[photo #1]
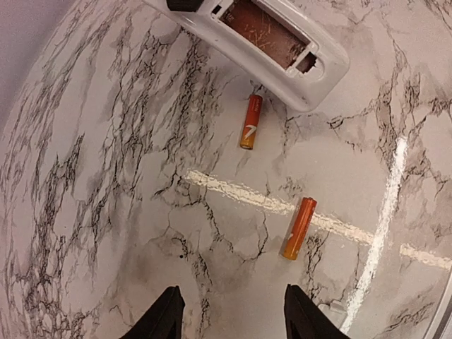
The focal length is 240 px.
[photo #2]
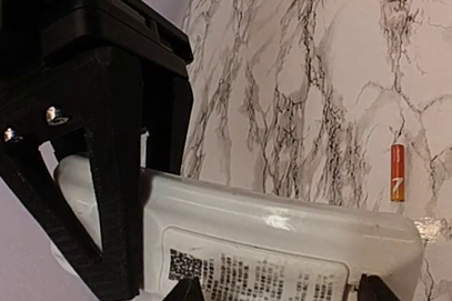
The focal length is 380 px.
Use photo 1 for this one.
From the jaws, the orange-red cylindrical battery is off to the right as seen in the photo.
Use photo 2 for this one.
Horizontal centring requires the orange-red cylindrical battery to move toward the left.
